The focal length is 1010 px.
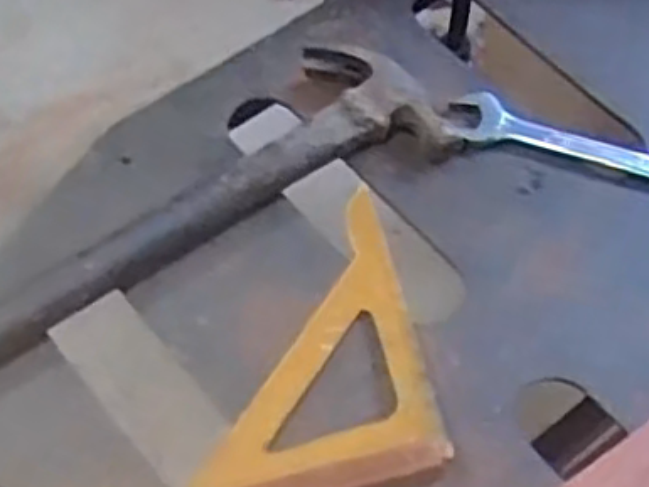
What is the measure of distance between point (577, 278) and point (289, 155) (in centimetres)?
17.5

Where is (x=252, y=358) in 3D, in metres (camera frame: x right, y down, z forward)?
(-0.037, 0.060, 0.532)

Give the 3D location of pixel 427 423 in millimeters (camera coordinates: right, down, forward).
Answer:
(51, 90, 500)

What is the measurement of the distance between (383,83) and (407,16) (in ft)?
0.266

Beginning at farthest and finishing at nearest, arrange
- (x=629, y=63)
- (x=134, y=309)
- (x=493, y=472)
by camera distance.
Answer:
(x=629, y=63)
(x=134, y=309)
(x=493, y=472)

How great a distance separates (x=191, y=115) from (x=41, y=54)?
1.208 m

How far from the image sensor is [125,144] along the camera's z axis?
0.612m

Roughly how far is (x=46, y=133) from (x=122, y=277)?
1.249 metres

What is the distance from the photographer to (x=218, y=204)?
1.829ft

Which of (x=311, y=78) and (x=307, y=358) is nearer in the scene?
(x=307, y=358)

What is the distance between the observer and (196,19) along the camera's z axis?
1744 mm

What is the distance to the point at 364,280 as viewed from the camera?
0.549m

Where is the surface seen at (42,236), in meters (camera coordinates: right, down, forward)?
(-0.156, -0.003, 0.588)

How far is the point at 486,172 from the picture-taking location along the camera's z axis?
23.09 inches

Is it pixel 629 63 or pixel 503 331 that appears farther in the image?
pixel 629 63

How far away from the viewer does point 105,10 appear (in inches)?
68.84

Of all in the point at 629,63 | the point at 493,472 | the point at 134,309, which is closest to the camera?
the point at 493,472

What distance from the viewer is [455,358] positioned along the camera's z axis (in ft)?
1.703

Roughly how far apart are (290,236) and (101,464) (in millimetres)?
158

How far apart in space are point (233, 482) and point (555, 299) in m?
0.198

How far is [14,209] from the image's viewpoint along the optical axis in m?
1.590

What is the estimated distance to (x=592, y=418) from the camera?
1.650 ft
